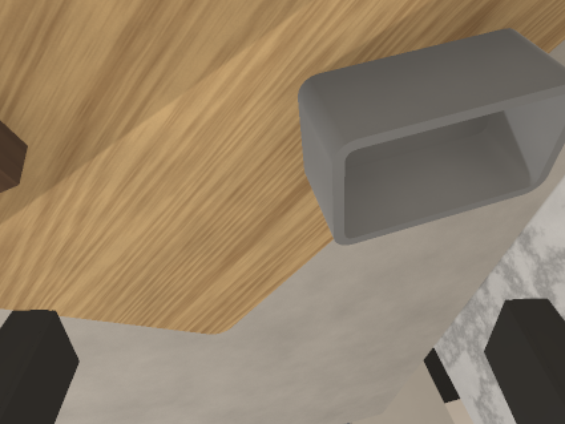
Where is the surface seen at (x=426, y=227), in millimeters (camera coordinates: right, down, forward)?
(106, 11, 320)

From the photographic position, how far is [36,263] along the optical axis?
0.779 ft

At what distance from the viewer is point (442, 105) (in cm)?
16.9

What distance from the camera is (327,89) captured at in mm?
183

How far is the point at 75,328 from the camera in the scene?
0.973 ft

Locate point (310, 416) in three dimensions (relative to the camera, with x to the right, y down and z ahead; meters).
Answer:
(0.038, 0.272, 0.605)

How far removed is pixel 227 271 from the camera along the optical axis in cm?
29.3

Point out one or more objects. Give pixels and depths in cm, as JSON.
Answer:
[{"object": "tray", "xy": [438, 156], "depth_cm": 24.1}]

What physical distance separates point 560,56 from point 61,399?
0.267m

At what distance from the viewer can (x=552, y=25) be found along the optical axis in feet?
0.676

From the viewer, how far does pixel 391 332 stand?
1.503 ft

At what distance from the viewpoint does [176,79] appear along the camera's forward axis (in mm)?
175
